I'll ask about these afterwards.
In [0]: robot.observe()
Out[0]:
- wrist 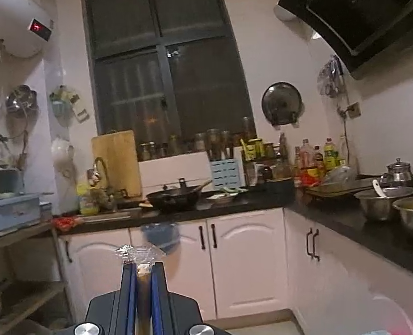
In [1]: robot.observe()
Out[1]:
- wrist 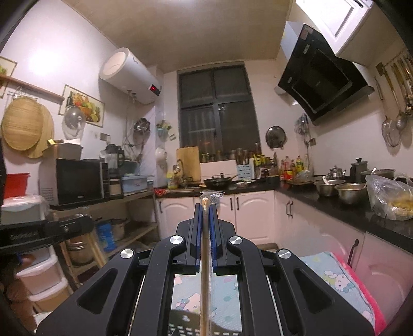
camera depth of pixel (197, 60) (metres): 2.12
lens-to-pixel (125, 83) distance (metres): 1.36
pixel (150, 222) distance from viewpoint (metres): 1.61
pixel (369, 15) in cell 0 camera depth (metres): 1.02
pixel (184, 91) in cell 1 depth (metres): 2.40
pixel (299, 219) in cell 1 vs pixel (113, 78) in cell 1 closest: pixel (299, 219) in cell 1
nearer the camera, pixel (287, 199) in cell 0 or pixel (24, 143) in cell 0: pixel (287, 199) in cell 0
